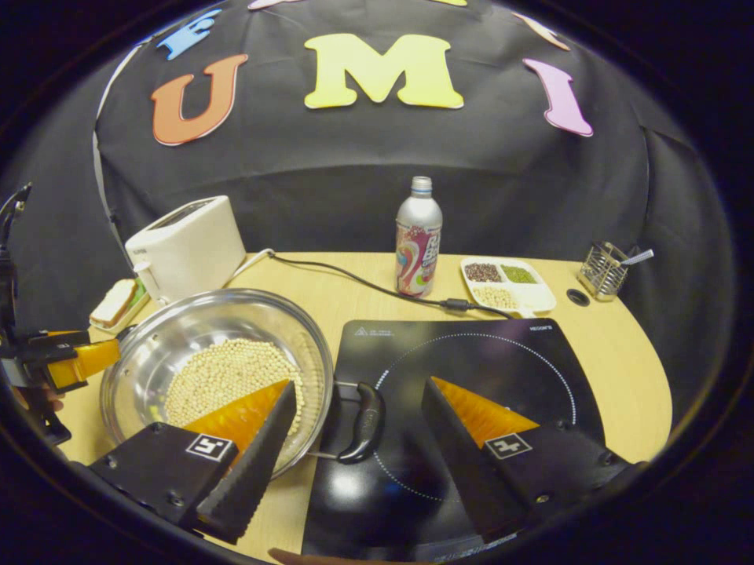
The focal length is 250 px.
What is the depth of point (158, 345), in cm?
25.4
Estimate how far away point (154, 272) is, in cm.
33.6
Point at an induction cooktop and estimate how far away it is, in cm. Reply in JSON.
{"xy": [479, 353], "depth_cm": 23.9}
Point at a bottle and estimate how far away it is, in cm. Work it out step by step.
Pixel: (418, 237)
Edge pixels: (395, 236), (439, 237)
Apparent size = √((439 − 395)² + (237 − 236)²) = 44 px
Real size ≈ 6.4 cm
Distance = focal length × real size / apparent size = 250 × 6.4 / 44 = 36.4 cm
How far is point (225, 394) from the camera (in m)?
0.24
